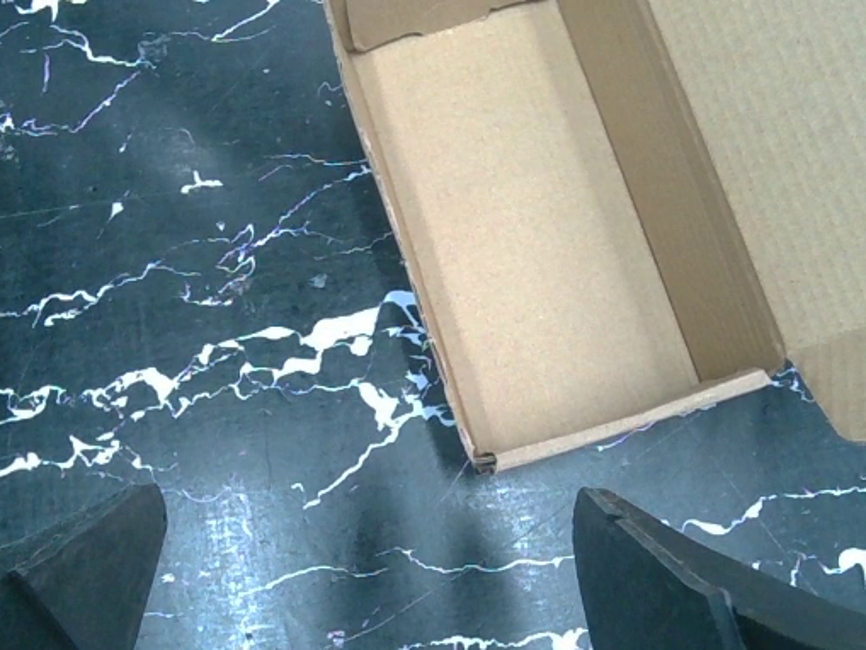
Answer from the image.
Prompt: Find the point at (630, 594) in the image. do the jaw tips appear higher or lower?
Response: The jaw tips are higher in the image.

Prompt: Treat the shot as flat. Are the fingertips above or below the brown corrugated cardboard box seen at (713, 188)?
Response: In the shot, the fingertips are below the brown corrugated cardboard box seen at (713, 188).

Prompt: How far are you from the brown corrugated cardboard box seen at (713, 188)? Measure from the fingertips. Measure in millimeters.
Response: 166 mm in a straight line.

